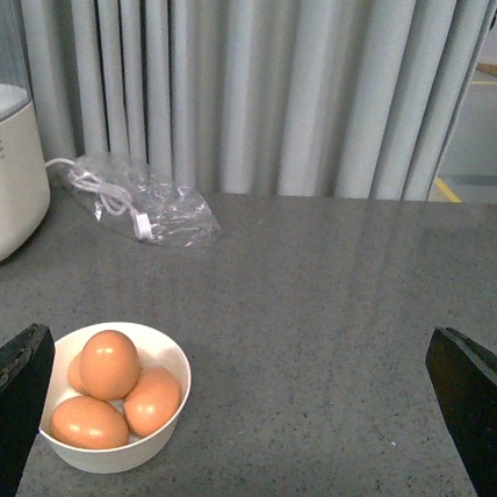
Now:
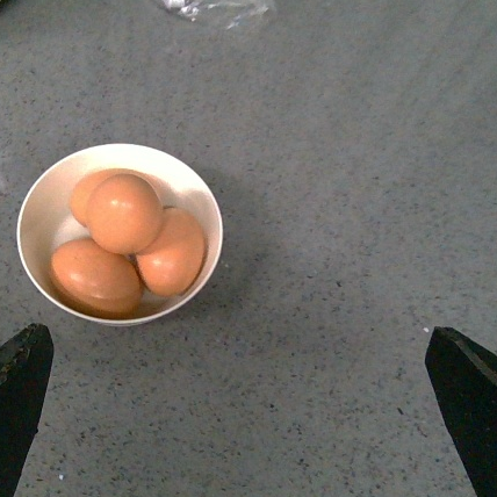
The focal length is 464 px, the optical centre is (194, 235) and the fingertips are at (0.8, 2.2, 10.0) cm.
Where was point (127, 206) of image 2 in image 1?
[110, 351]
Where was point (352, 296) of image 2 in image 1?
[319, 424]
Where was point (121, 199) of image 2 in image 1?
[105, 346]
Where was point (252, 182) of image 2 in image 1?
[218, 347]
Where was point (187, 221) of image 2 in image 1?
[162, 371]
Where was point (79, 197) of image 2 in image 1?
[74, 367]
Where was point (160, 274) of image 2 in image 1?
[143, 412]
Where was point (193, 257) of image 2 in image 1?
[169, 396]
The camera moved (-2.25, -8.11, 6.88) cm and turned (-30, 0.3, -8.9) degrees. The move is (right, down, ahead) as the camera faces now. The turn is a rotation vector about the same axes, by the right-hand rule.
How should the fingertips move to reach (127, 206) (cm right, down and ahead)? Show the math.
In image 1: (110, 351)
Lens distortion: small
Corrected for the turn = (110, 351) rotated by (30, -0.3, 8.9) degrees = (108, 88)
Parallax in y = 88 − 206 = -118 px
Pixels from centre = 88 − 235 = -147 px
Depth = (focal length × move down − pixels from centre × move ahead) ÷ parallax = (464 × (-8.11) − (-147) × 6.88) ÷ (-118) = (-3763.04 − (-1011.36)) ÷ (-118) = -2751.68 ÷ (-118) = 23.3 cm
Right of the camera = (x − centre x) × depth ÷ focal length = (127 − 194) × 23.3 ÷ 464 = -3.4 cm
Down from the camera = (y − centre y) × depth ÷ focal length = (206 − 235) × 23.3 ÷ 464 = -1.5 cm
Offset = (right, down, depth) − fingertips = (-3.4, -1.5, 23.3) − (0.8, 2.2, 10.0) = (-4.2, -3.7, 13.3) cm
Between the fingers? no
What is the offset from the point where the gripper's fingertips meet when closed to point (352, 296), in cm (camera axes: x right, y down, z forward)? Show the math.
In image 1: (319, 424)
Lens distortion: small
Corrected for the turn = (319, 424) rotated by (30, -0.3, 8.9) degrees = (297, 187)
Parallax in y = 187 − 296 = -109 px
Pixels from centre = 187 − 235 = -48 px
Depth = (focal length × move down − pixels from centre × move ahead) ÷ parallax = (464 × (-8.11) − (-48) × 6.88) ÷ (-109) = (-3763.04 − (-330.24)) ÷ (-109) = -3432.8 ÷ (-109) = 31.5 cm
Right of the camera = (x − centre x) × depth ÷ focal length = (352 − 194) × 31.5 ÷ 464 = 10.7 cm
Down from the camera = (y − centre y) × depth ÷ focal length = (296 − 235) × 31.5 ÷ 464 = 4.1 cm
Offset = (right, down, depth) − fingertips = (10.7, 4.1, 31.5) − (0.8, 2.2, 10.0) = (9.9, 1.9, 21.5) cm
Between the fingers? no
